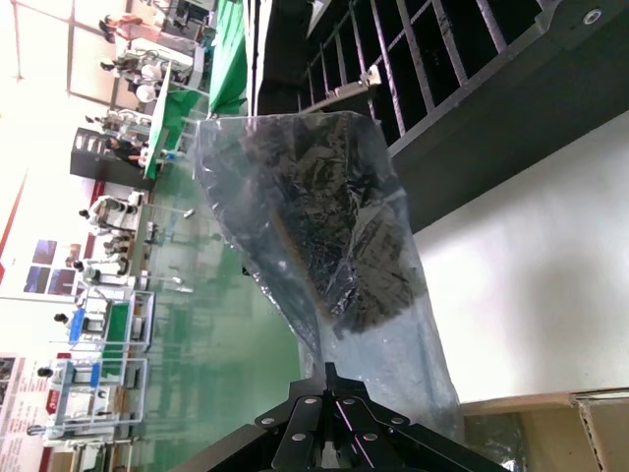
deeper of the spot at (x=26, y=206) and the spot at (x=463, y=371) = the spot at (x=26, y=206)
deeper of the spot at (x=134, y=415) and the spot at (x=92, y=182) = the spot at (x=92, y=182)
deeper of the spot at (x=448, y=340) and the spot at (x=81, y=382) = the spot at (x=81, y=382)
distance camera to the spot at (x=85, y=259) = 6.9 metres
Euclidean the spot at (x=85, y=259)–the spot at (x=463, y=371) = 7.8 metres
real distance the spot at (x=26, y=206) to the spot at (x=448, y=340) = 9.0 metres
